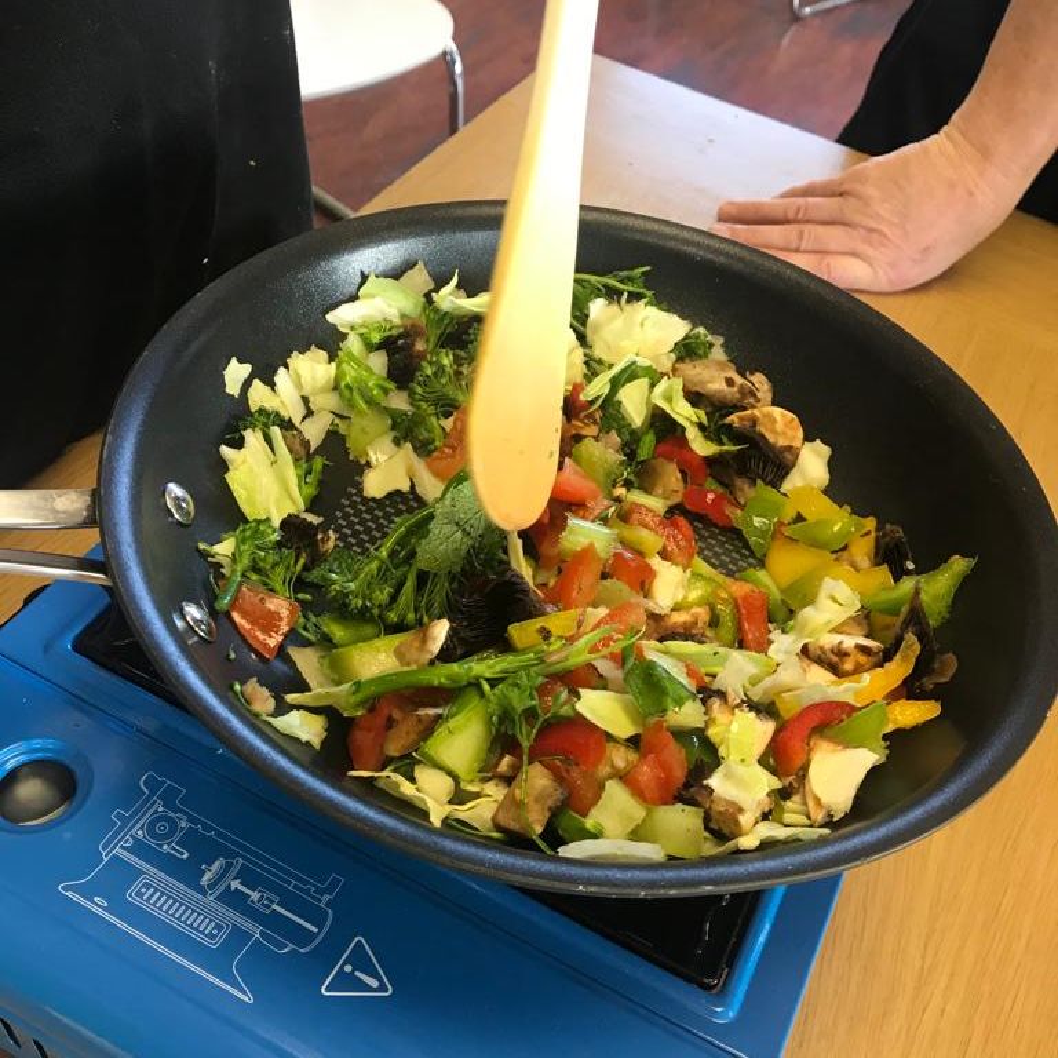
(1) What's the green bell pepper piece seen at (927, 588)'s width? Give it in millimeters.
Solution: About 16 mm
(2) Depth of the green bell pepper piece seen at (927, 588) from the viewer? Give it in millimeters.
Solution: About 496 mm
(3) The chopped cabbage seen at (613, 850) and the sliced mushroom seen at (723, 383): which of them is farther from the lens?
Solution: The sliced mushroom
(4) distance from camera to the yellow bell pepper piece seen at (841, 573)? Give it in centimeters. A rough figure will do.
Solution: About 53 cm
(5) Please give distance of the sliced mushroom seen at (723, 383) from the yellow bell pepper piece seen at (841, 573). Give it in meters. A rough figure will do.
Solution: About 0.08 m
